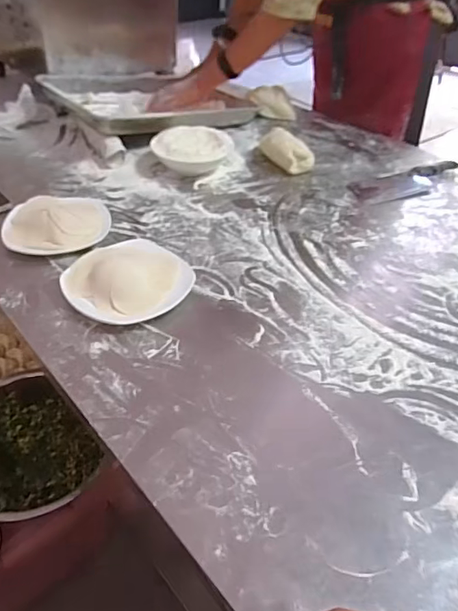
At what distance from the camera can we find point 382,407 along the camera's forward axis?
589mm

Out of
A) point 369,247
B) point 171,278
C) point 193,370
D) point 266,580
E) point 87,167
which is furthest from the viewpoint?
point 87,167

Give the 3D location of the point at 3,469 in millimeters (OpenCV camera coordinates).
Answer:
(-392, 284, 820)

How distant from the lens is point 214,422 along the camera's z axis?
21.98 inches

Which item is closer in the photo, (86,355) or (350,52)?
(86,355)

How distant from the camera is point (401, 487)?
0.52m

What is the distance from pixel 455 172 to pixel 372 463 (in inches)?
31.57

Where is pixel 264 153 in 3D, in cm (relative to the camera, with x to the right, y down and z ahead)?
(7.7, -34.2, 107.9)

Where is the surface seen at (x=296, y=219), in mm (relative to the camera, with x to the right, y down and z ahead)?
(123, -160, 898)

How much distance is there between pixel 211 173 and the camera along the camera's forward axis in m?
1.03

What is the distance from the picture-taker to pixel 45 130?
1.15m

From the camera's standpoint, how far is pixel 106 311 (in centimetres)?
67.0

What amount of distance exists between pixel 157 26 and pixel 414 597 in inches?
53.23

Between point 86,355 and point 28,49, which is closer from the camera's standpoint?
point 86,355

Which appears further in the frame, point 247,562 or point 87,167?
point 87,167

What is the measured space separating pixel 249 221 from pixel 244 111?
504 millimetres

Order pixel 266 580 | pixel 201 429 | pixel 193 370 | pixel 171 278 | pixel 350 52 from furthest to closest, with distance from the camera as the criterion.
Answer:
pixel 350 52
pixel 171 278
pixel 193 370
pixel 201 429
pixel 266 580

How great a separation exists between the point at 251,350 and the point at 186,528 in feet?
0.80

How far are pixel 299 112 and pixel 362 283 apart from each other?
73.4 centimetres

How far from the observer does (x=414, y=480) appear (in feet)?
1.72

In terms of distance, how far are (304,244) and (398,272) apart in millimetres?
157

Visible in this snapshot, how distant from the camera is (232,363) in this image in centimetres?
62.5

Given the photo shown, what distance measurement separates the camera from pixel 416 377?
631 mm
